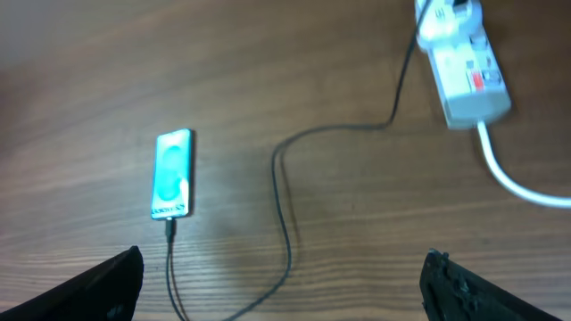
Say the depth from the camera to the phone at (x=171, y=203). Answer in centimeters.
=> 44.5 cm
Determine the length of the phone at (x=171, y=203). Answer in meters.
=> 0.144 m
